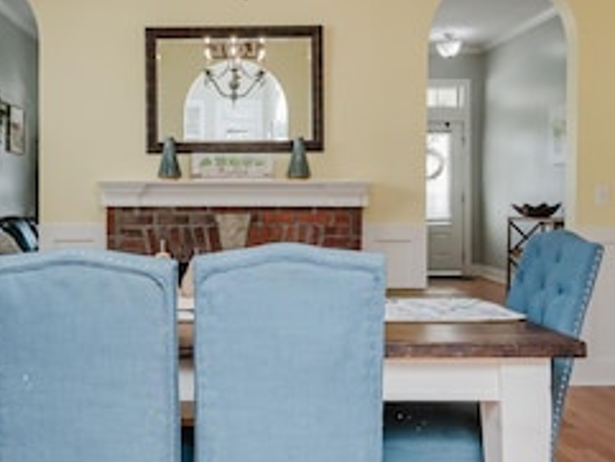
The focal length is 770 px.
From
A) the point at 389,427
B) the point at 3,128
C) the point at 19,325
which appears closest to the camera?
the point at 19,325

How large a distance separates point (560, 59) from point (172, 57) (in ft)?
16.0

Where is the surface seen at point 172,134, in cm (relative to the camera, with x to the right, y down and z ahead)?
(-77, -54, 424)

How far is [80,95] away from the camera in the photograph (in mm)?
4180

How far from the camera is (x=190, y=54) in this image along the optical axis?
4.21 m

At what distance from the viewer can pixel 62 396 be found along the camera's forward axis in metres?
1.54

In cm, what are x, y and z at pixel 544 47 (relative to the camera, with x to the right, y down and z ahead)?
(235, -186, 801)

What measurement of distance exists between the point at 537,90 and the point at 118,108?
5.29 meters

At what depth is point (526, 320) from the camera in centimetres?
227

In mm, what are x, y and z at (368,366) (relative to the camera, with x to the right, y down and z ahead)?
(118, 275, 1601)

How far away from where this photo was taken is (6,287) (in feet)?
4.86

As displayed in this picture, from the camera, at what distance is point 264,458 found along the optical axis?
1604mm

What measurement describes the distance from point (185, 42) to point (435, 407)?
8.94ft

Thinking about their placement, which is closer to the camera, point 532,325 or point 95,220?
point 532,325

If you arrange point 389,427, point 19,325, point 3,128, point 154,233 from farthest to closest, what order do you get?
point 3,128 → point 154,233 → point 389,427 → point 19,325

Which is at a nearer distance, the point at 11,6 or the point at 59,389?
the point at 59,389

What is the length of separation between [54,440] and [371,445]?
657 mm

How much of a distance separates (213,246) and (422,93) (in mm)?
1450

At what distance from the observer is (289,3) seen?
168 inches

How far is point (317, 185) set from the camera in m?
4.17

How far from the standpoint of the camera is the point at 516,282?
8.27 feet

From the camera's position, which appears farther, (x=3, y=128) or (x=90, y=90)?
(x=3, y=128)

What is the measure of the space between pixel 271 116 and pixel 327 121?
0.32 m
